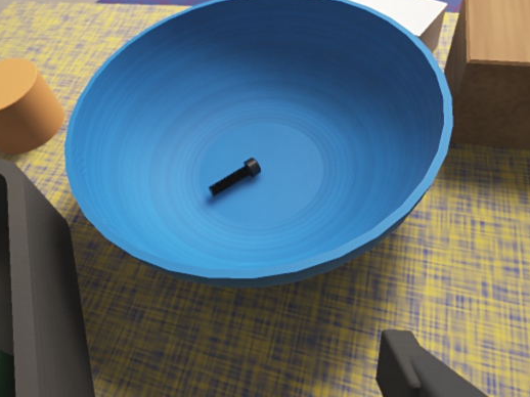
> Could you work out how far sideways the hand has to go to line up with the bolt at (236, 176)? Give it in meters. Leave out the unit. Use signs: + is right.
0.012
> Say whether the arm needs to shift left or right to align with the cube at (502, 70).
right
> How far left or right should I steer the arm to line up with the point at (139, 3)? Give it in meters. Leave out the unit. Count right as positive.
-0.069
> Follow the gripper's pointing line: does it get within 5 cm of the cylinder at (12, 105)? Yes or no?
No.
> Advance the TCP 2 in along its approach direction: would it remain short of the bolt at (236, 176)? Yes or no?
Yes.
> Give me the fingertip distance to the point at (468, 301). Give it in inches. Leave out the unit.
5.1
